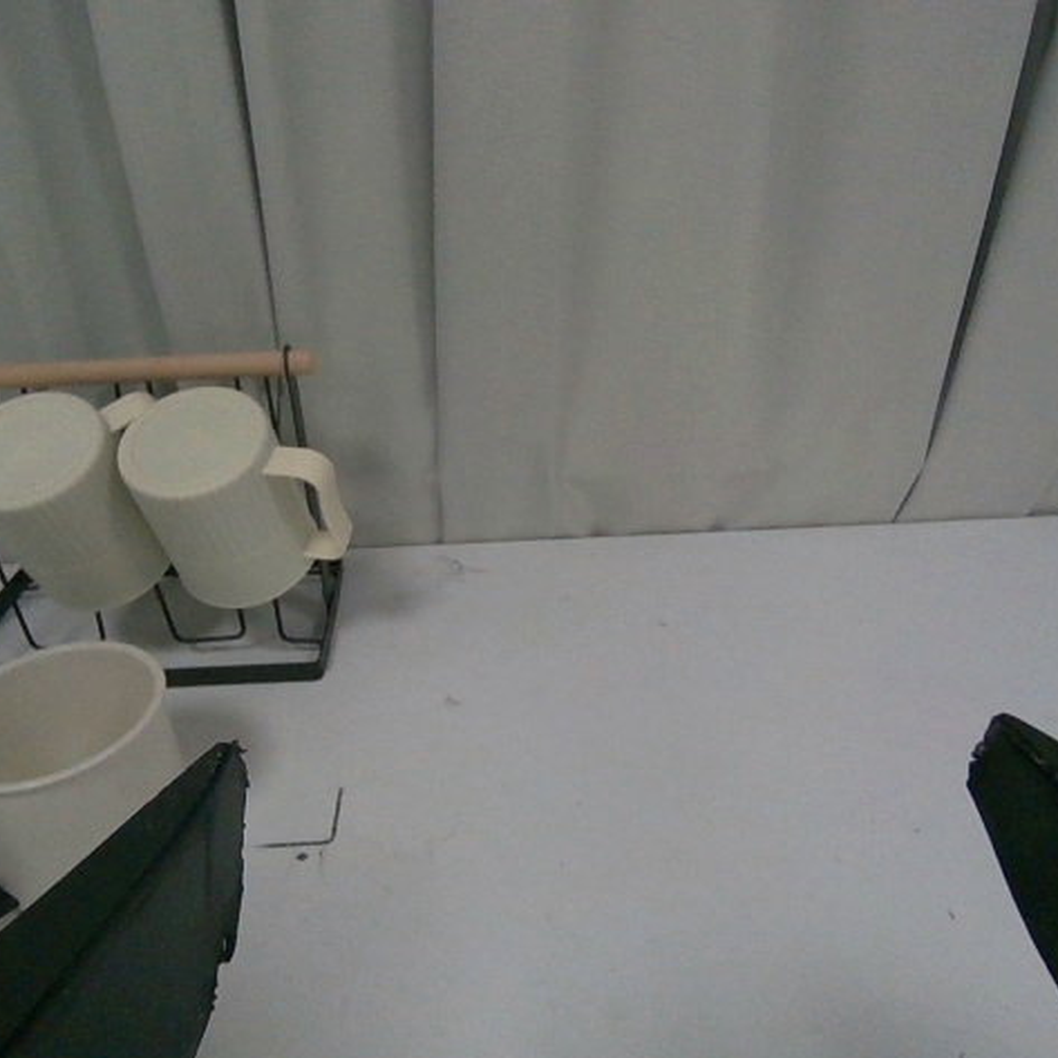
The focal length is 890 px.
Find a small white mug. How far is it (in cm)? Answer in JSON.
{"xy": [36, 464], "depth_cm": 42.8}
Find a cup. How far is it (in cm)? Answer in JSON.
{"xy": [50, 748], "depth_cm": 41.9}
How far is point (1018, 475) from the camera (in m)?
0.646
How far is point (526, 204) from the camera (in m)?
0.503
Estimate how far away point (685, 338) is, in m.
0.562
